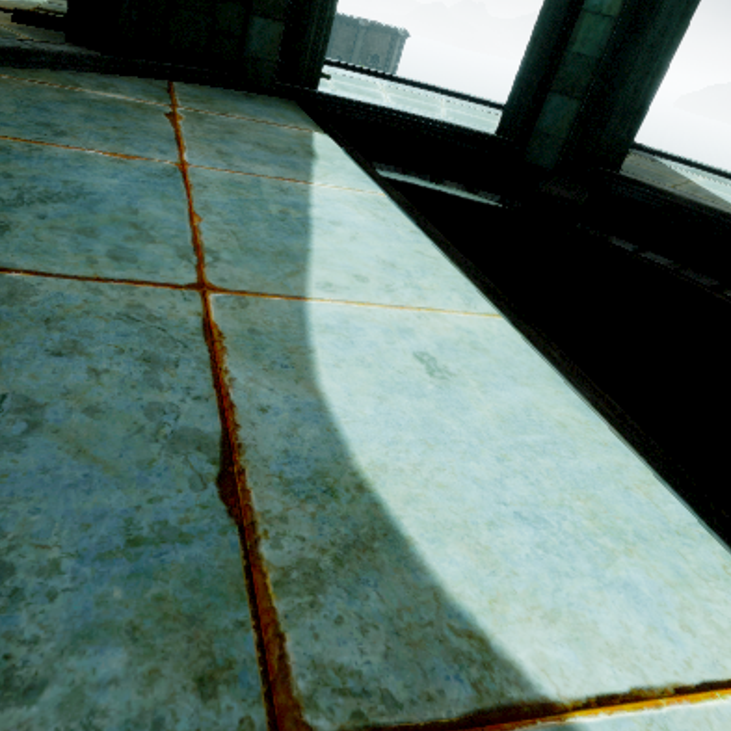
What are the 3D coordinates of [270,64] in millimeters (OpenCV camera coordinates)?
(-1023, -3256, 6009)

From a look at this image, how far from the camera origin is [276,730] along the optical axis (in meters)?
1.10

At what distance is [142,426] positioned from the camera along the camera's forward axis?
158cm

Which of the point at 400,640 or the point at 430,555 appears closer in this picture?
the point at 400,640

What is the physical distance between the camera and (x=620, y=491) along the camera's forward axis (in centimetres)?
197

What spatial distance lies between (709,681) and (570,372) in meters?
1.61

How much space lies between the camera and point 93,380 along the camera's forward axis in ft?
5.47

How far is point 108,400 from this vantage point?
5.31ft

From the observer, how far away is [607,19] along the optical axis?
224 inches

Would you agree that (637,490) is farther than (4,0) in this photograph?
No

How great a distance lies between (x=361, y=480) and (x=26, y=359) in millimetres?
1025

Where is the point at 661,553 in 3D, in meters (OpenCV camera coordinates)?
(0.79, 0.50, 1.79)

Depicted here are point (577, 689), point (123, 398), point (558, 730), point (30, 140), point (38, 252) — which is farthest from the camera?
point (30, 140)

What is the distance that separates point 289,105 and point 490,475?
531cm

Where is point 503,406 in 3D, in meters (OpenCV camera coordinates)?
(0.47, 0.13, 2.19)

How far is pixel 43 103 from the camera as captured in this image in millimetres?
3821

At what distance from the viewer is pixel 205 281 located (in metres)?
2.33

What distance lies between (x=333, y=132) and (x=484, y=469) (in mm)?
5206

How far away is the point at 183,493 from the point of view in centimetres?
144

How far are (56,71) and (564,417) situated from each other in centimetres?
502

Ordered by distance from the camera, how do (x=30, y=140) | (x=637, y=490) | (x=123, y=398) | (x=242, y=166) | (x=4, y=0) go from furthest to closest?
(x=4, y=0)
(x=242, y=166)
(x=30, y=140)
(x=637, y=490)
(x=123, y=398)

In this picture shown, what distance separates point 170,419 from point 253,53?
18.1 ft
